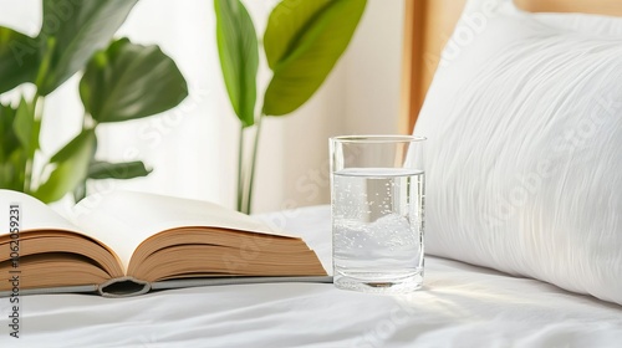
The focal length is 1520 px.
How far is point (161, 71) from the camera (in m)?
1.78
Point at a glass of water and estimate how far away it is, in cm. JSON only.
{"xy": [377, 213], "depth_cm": 123.1}
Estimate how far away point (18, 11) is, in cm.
199.8
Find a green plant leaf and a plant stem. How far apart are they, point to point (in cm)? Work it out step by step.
Green plant leaf: pixel (131, 82), depth ~ 179.9 cm
Plant stem: pixel (253, 164), depth ~ 196.7 cm
Gap in the image plane ~ 16.8 cm
Depth gap = 196.7 - 179.9 = 16.8 cm
Total distance = sqrt(gap in the image plane**2 + depth gap**2) = sqrt(16.8**2 + 16.8**2) = 23.8 cm
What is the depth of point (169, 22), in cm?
212.8
